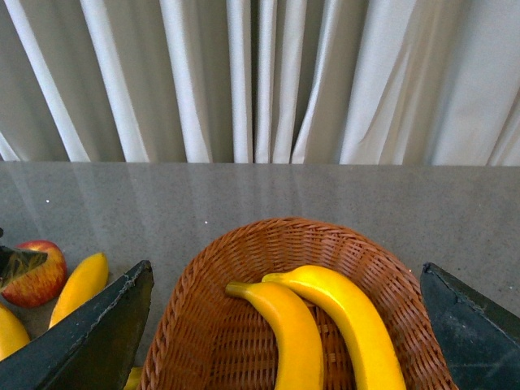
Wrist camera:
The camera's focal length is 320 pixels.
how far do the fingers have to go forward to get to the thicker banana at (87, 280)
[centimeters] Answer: The thicker banana at (87, 280) is 19.1 centimeters ahead.
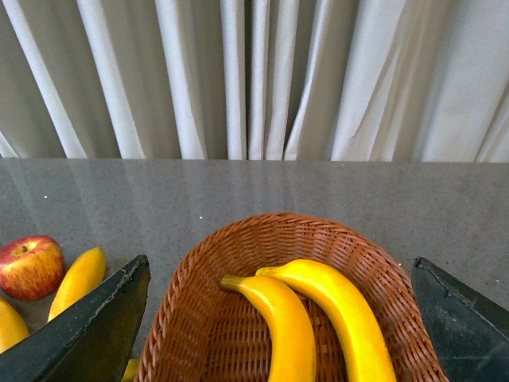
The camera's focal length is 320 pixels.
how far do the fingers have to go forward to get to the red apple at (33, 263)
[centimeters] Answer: The red apple at (33, 263) is 19.4 centimeters ahead.
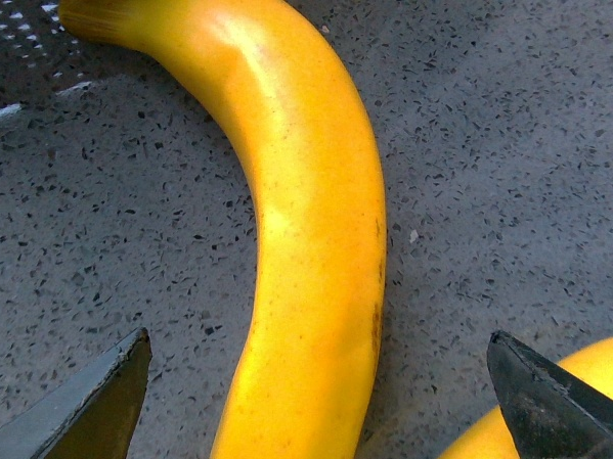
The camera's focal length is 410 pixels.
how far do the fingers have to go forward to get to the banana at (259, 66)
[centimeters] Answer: The banana at (259, 66) is 3.8 centimeters ahead.
